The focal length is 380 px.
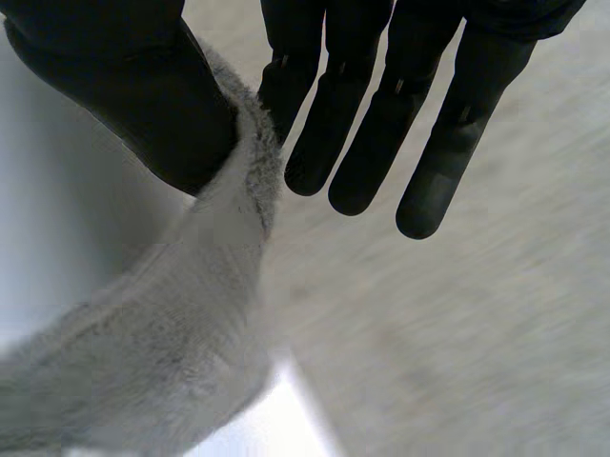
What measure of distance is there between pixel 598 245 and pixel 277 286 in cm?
42.5

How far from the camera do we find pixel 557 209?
0.465m

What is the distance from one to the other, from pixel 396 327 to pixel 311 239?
0.178 meters

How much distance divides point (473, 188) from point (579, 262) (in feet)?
0.501

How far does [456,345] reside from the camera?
0.501 m

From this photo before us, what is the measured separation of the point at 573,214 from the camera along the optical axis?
1.506ft

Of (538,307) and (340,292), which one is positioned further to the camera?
(340,292)

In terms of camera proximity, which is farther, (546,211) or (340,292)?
(340,292)

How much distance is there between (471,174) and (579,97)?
15.2cm

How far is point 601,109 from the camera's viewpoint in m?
0.450

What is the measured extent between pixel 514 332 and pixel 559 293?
0.073m

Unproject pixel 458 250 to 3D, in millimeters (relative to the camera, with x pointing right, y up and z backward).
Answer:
(212, -34, -506)

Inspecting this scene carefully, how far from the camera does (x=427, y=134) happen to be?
0.529m

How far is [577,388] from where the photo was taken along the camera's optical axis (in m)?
0.452

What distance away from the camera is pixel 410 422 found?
51.3cm

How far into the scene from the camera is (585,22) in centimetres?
46.1

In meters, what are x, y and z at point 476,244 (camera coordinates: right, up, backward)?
(0.232, -0.025, -0.498)

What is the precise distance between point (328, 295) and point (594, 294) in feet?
1.095

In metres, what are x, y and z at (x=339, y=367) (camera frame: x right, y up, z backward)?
(0.056, -0.207, -0.548)

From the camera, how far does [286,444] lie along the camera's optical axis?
1.414 ft
